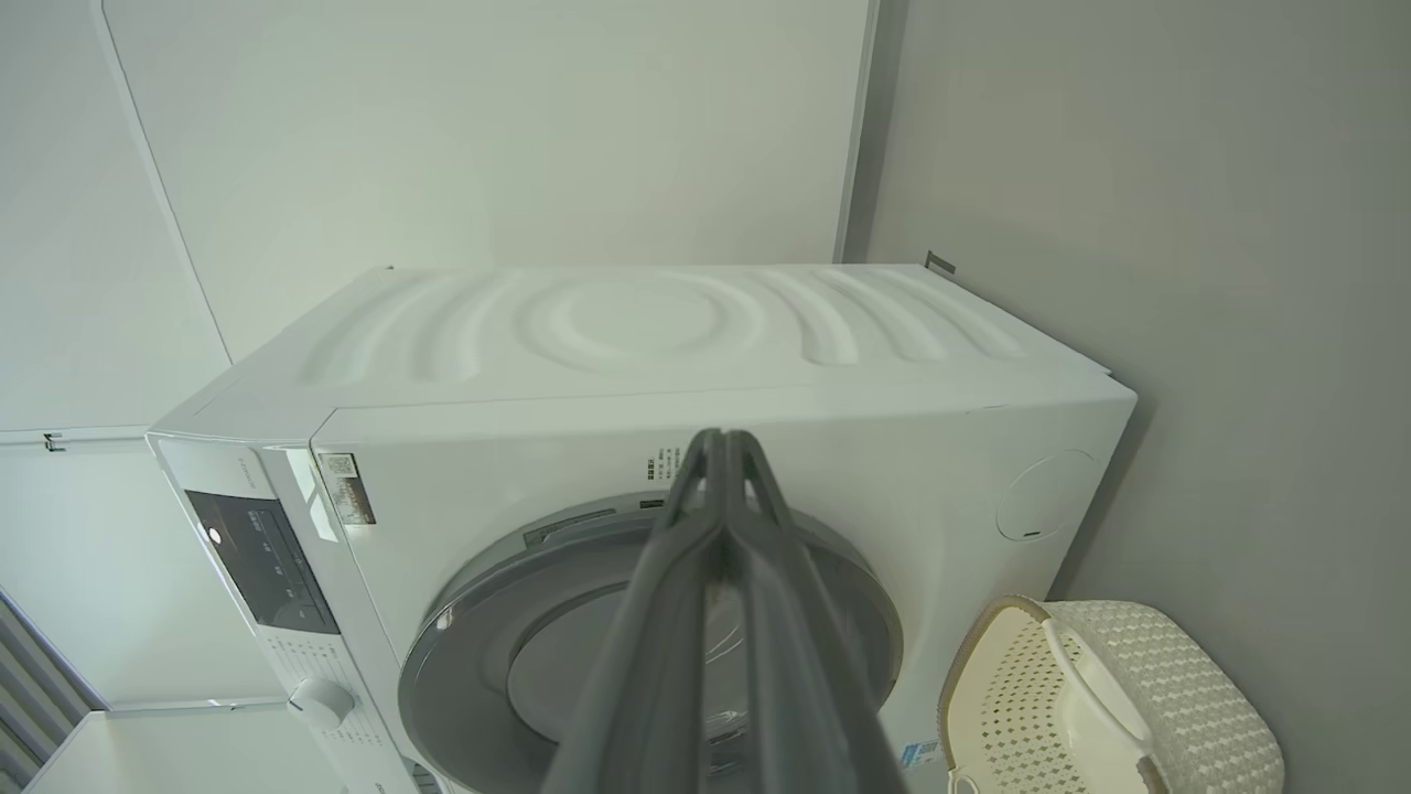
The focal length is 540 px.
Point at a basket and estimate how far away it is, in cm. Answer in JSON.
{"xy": [1113, 707], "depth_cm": 39.9}
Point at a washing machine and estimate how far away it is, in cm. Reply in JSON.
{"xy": [661, 342], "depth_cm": 52.7}
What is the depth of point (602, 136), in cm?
88.7
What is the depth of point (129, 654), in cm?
114.1
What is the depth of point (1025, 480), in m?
0.489
